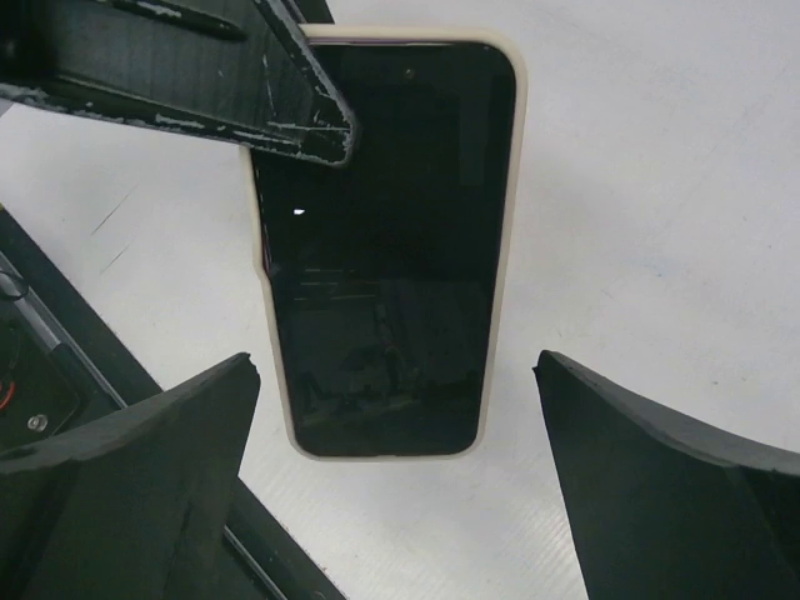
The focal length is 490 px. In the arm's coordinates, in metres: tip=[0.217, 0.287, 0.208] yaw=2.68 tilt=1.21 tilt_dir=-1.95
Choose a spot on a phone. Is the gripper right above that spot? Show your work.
Phone: at (381, 250)
Where the gripper would land: (407, 373)
Offset right in the image ~ -0.001 m
Offset up in the image ~ 0.031 m
Image right, in the arm's axes = (cos(yaw), sin(yaw)) = (cos(2.68), sin(2.68)) = (-0.895, 0.445)
Image up, in the arm's axes = (-sin(yaw), cos(yaw)) = (-0.445, -0.895)
Move = offset right * image right + offset up * image up = -0.001 * (-0.895, 0.445) + 0.031 * (-0.445, -0.895) = (-0.013, -0.028) m
Target = tip + move = (0.217, 0.287) + (-0.013, -0.028) = (0.204, 0.259) m
Length of the move = sqrt((-0.013)**2 + (-0.028)**2) = 0.031 m
Lined up (within 0.02 m)? 0.031 >= 0.02, so no
